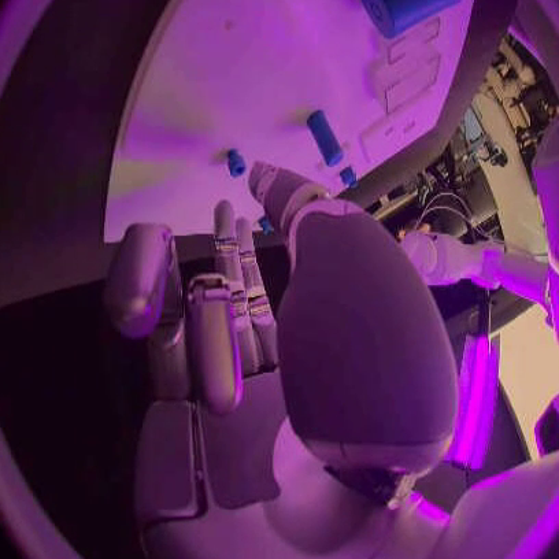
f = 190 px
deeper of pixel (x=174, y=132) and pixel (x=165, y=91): Pixel (x=174, y=132)
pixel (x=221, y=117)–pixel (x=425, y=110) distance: 29.2 centimetres
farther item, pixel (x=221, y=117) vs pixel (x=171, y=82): Pixel (x=221, y=117)
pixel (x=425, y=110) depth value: 17.5 centimetres
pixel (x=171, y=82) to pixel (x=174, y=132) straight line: 3.1 centimetres
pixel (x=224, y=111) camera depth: 10.4 centimetres
